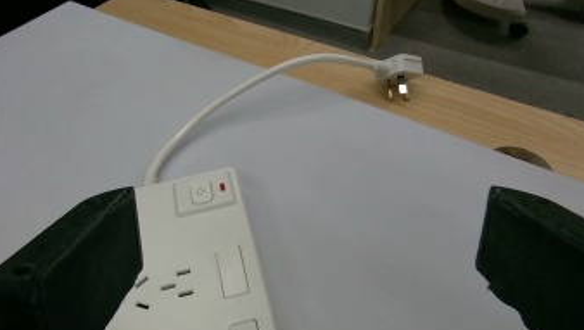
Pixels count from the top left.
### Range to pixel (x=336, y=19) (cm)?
147.6

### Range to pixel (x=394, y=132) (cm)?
30.7

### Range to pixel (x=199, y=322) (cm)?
18.5

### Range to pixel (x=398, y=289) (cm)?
22.0

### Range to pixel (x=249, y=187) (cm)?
27.3

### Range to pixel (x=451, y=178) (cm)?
27.3

